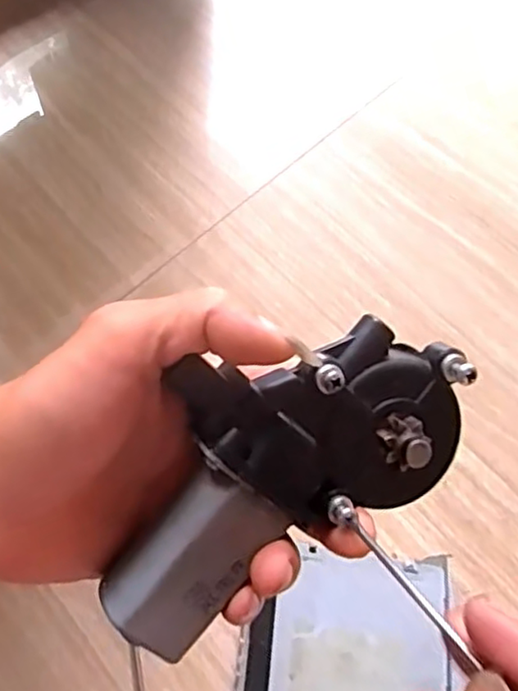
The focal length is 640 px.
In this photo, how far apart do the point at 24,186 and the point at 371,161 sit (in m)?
0.441

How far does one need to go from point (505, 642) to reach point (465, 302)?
621mm

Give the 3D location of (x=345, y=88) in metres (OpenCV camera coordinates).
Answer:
(0.178, -0.550, 1.324)

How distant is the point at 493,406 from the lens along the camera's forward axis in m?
0.721

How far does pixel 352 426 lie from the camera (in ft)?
0.782

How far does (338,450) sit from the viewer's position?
238mm

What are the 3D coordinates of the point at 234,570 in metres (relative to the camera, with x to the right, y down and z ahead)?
(-0.010, 0.074, 0.232)

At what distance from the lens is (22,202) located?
29.92 inches

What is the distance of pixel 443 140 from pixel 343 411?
0.701 metres

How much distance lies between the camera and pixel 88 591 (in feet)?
2.042

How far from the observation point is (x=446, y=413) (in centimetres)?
25.3

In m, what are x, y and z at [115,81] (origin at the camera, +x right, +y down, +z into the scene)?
(-0.207, -0.383, 0.864)

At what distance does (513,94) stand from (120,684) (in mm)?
840

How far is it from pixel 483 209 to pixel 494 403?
247mm

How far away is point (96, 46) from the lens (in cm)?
87.5

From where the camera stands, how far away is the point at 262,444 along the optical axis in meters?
0.223

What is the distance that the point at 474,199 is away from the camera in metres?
0.817
